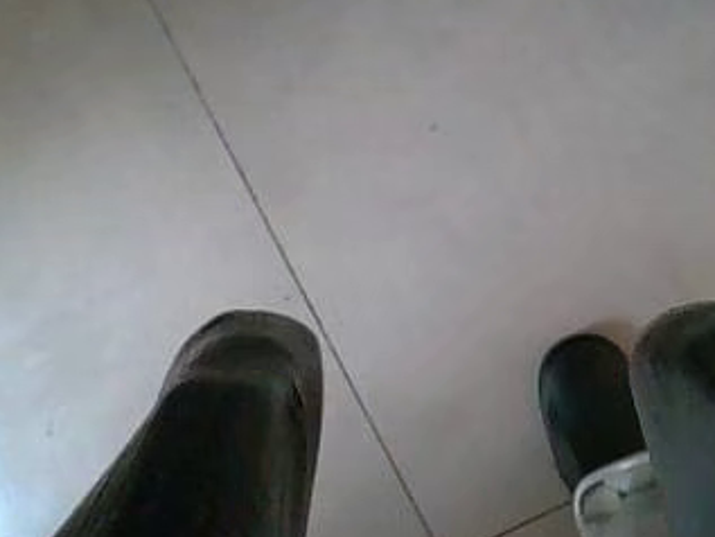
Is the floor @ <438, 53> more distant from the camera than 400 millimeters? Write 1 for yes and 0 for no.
1
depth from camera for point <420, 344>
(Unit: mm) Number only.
656
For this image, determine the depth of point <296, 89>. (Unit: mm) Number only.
664
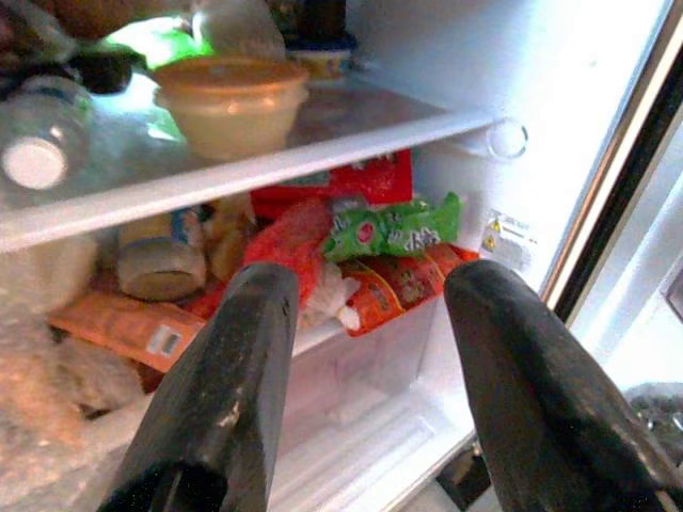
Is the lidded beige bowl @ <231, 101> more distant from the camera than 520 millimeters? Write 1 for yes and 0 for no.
0
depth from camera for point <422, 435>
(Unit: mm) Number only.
675
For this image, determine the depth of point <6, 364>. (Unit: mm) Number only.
265
